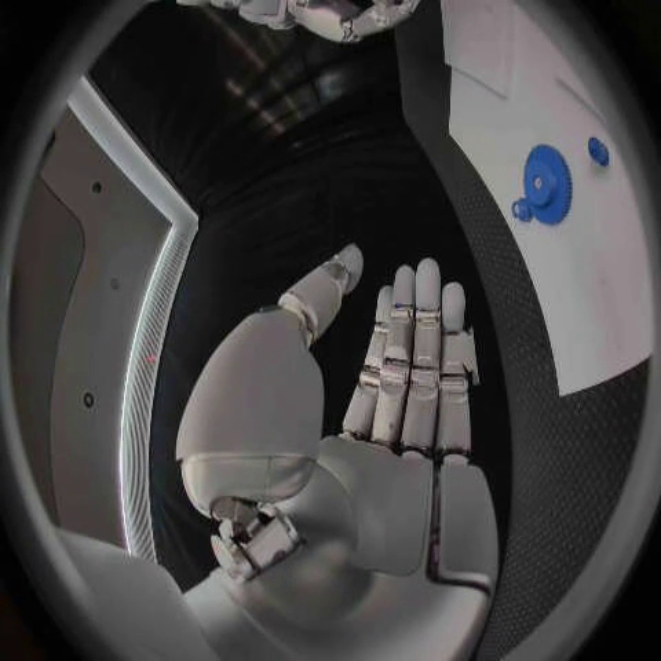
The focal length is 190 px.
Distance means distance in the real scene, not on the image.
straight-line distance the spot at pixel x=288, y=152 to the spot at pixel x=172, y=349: 148.5 centimetres
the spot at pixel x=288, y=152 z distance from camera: 105.1 centimetres
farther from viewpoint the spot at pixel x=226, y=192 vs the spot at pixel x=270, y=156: the spot at pixel x=226, y=192
